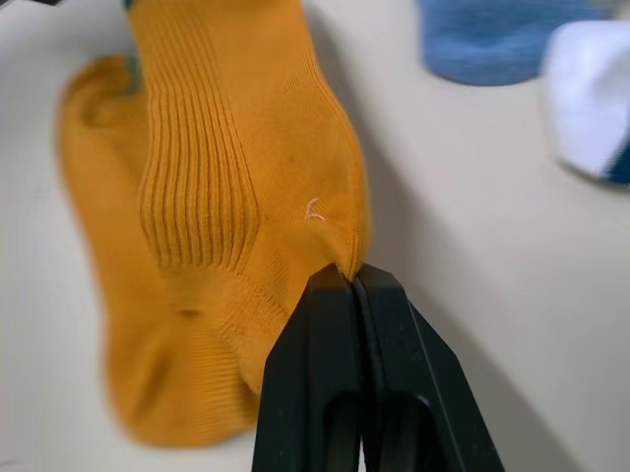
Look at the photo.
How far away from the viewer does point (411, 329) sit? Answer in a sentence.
The distance between the lens and point (411, 329) is 68 millimeters.
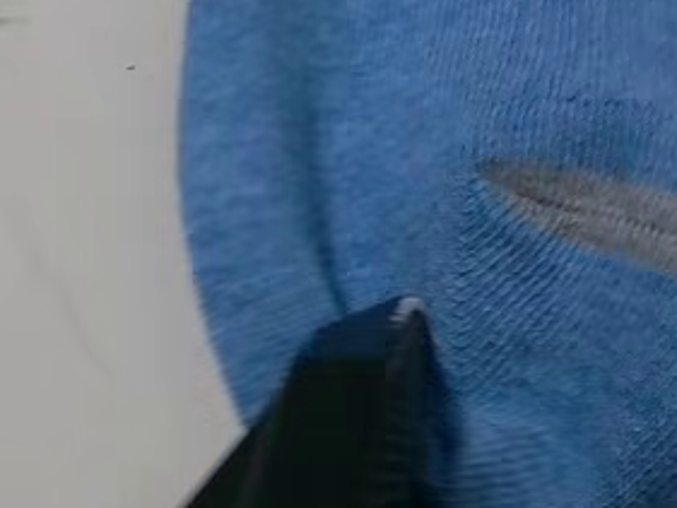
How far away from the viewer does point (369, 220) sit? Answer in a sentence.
The distance between the lens and point (369, 220) is 104 millimeters.
